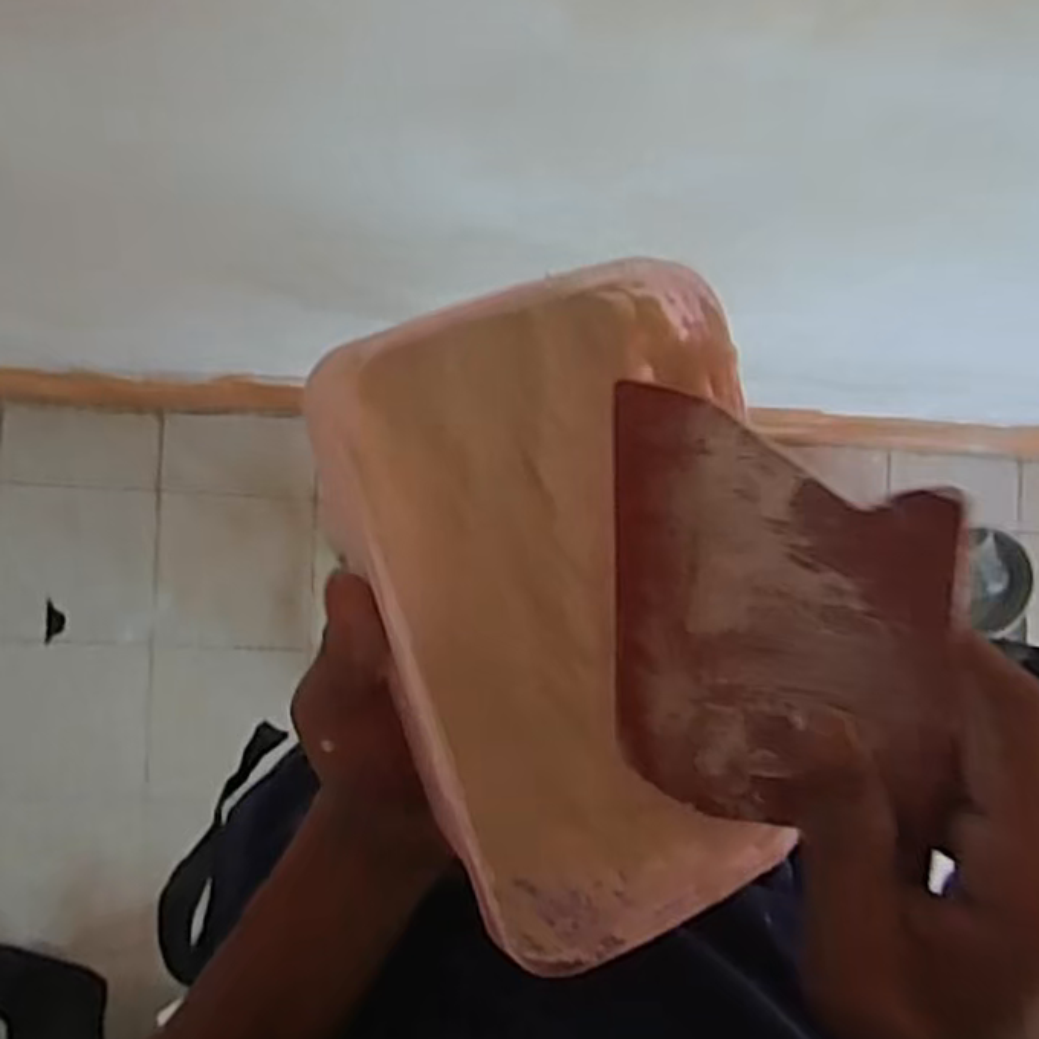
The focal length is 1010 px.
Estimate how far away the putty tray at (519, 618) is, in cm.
29.8
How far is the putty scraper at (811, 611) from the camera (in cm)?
26.2
